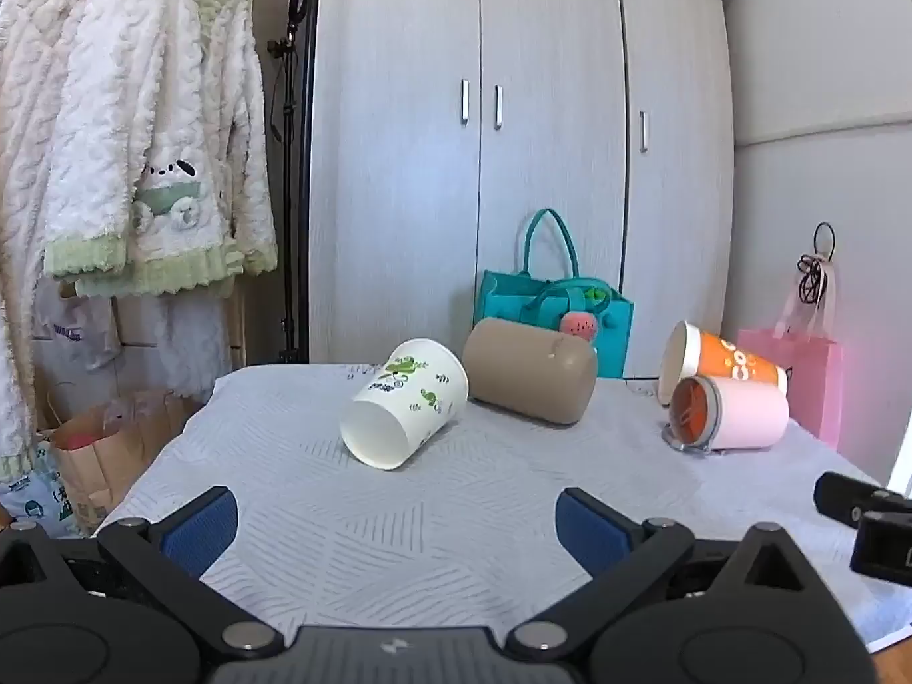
Operator: If I drag the white paper cup at (424, 389) straight toward the orange paper cup at (693, 353), which way does it move in the image, right or left?
Robot: right
Operator: Seen through the back of a slide of this image, which side holds the orange paper cup at (693, 353), right or left?
Robot: left
